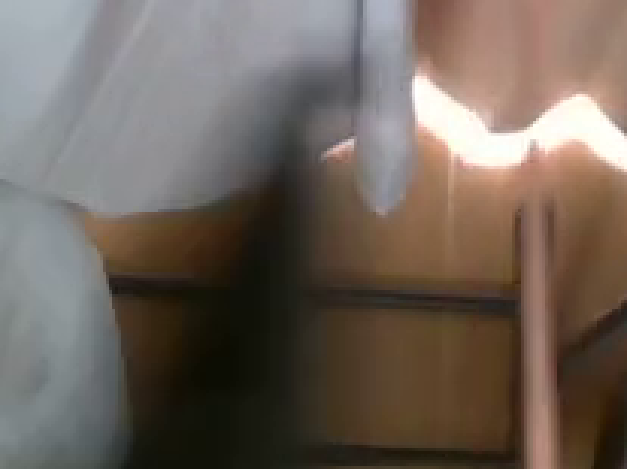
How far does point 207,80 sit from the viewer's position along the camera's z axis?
0.47 metres

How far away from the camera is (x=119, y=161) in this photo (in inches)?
17.64

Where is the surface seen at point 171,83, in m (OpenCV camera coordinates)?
(-0.060, -0.067, 0.443)

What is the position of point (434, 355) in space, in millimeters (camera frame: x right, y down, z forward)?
(127, 121, 1000)

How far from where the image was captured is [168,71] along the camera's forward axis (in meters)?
0.43

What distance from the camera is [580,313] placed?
996 mm

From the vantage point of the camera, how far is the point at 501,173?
1.03 metres

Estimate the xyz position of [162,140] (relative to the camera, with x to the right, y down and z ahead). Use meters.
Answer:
(-0.068, -0.045, 0.472)

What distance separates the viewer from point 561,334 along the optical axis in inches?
39.07

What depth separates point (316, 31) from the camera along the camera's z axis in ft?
1.64

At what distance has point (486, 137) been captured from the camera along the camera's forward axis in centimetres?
103.8

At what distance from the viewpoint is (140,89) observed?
42.0cm
